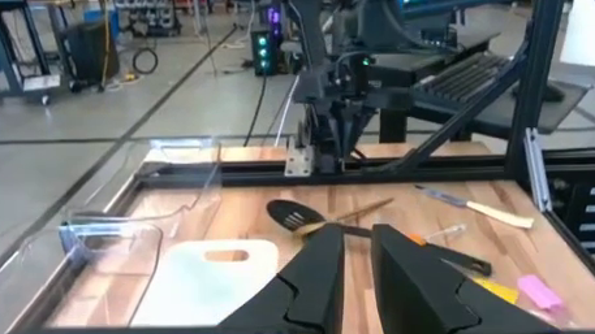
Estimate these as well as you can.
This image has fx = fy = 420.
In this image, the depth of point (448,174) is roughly 69.6 centimeters.
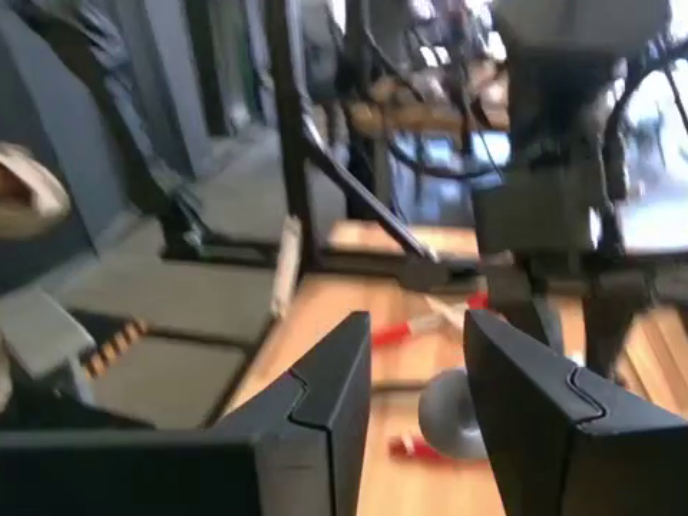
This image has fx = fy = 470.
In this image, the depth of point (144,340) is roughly 199.1 centimeters.
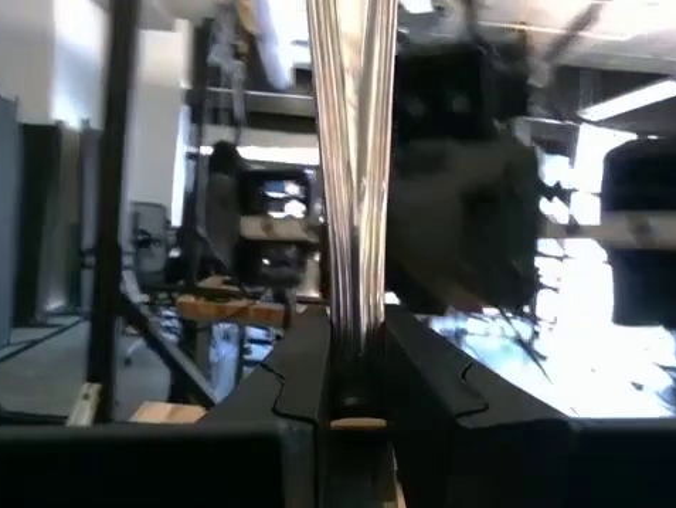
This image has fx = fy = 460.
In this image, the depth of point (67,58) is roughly 348.4 centimeters.
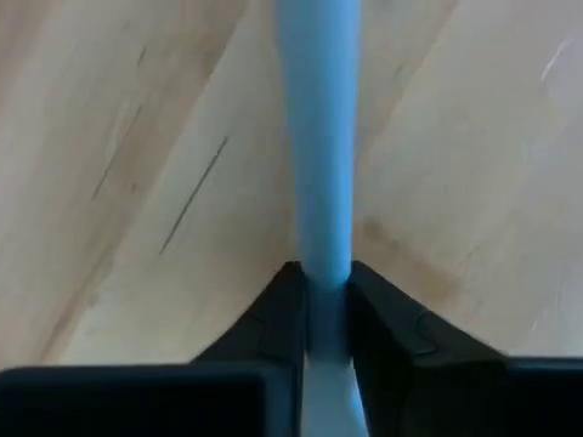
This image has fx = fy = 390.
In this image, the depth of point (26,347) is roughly 11.0 centimeters.
